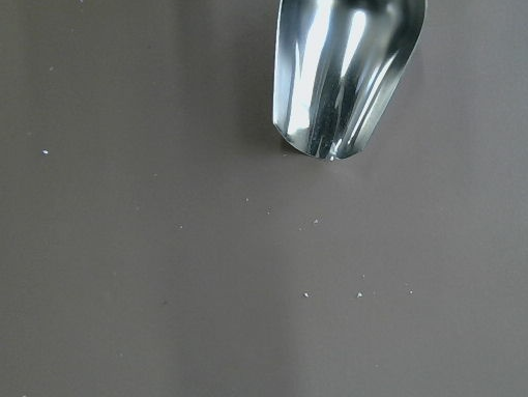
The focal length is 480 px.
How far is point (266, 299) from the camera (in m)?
0.358
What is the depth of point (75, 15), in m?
0.366
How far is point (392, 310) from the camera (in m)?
0.353
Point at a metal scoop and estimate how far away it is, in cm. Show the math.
Pixel: (350, 20)
Endpoints: (275, 54), (405, 65)
Span in pixels = sqrt((405 - 275)^2 + (65 - 54)^2) = 130 px
Real span: about 8.9 cm
Depth = focal length * real span / span in pixels = 480 * 8.9 / 130 = 32.9 cm
